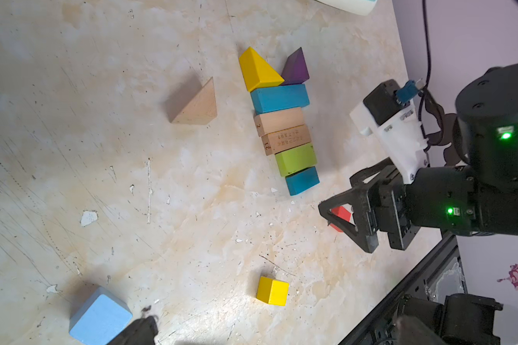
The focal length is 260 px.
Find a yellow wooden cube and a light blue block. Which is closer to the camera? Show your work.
Yellow wooden cube: at (273, 289), depth ≈ 29.3 cm
Light blue block: at (100, 320), depth ≈ 19.2 cm
Comparison: 19.2 < 29.3
Answer: light blue block
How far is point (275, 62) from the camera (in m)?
0.365
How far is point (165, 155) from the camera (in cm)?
26.2
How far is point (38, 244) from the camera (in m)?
0.198
